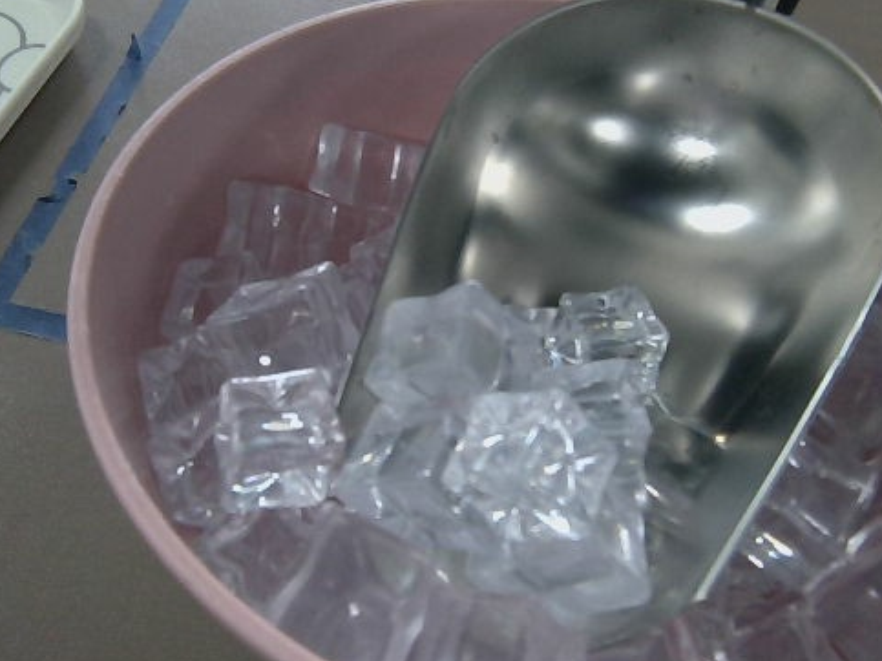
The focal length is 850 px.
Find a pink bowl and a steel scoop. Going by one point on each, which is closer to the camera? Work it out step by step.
Pink bowl: at (382, 64), depth ≈ 24.4 cm
Steel scoop: at (674, 145), depth ≈ 19.9 cm
Compare the depths: 19.9 < 24.4
Answer: steel scoop
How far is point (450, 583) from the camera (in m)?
0.154
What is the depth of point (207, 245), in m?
0.205
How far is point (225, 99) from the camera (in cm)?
21.9
